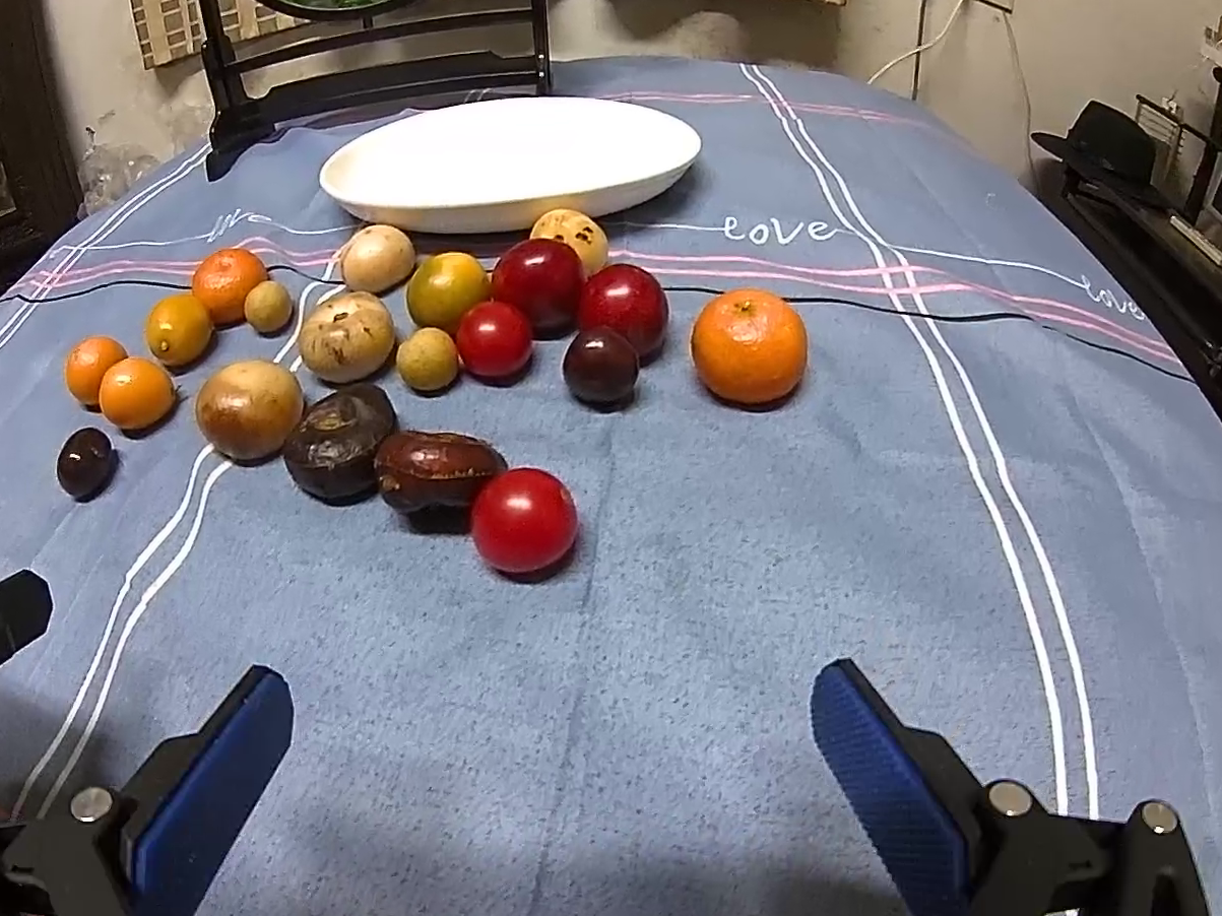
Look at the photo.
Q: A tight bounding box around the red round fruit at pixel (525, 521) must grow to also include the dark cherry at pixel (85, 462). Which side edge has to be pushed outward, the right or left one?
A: Left
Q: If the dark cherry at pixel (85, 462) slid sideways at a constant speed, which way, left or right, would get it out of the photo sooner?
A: Left
